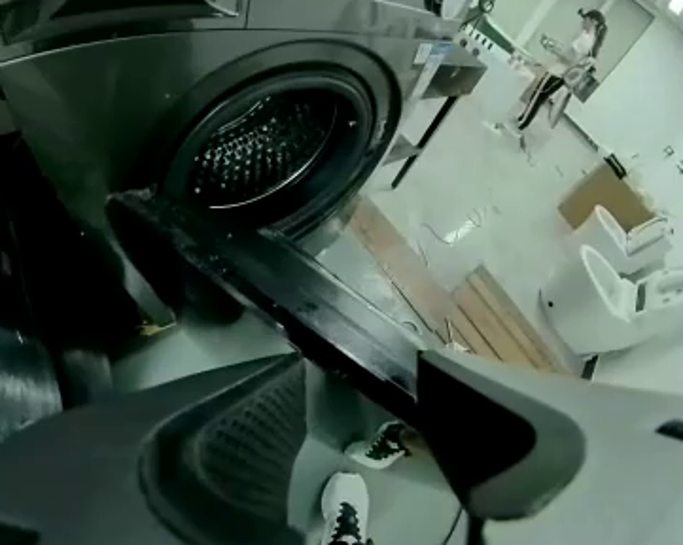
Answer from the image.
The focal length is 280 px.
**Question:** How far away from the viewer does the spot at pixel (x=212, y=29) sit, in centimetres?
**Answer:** 17.1 centimetres

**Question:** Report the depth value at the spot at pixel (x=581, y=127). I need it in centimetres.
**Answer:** 367.7 centimetres

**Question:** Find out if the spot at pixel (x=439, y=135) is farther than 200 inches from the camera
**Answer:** No

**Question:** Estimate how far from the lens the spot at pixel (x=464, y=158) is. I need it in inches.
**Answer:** 80.5 inches

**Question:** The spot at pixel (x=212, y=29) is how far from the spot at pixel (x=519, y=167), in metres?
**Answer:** 2.947 metres

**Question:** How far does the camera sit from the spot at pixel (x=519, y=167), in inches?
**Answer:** 92.0 inches

